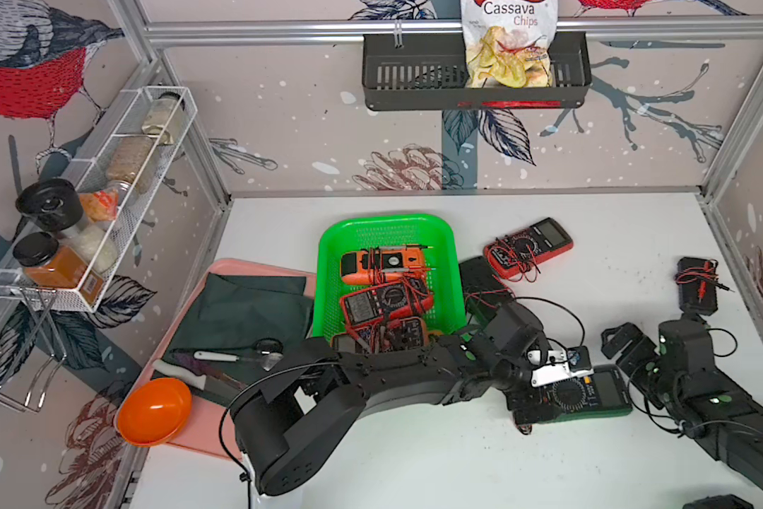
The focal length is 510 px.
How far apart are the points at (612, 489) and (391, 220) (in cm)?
62.8
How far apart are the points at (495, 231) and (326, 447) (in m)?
0.737
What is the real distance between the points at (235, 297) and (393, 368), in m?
0.604
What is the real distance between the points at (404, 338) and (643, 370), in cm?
38.6
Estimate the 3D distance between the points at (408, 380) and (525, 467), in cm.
40.1
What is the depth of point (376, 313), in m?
0.960
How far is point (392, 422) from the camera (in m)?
0.892
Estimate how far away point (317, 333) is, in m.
0.894
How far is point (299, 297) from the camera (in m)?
1.046
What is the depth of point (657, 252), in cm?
111.0
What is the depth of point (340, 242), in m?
1.046
